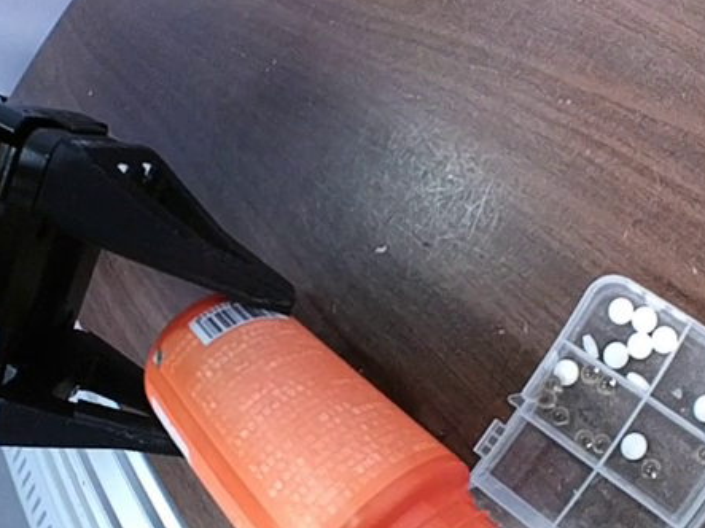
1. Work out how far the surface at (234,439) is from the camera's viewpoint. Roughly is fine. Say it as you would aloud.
Twelve centimetres
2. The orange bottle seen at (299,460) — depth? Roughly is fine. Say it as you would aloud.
Eleven centimetres
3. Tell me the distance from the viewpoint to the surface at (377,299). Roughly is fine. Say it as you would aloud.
Twenty-one centimetres
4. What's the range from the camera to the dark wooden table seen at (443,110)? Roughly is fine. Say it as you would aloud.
Twenty-two centimetres
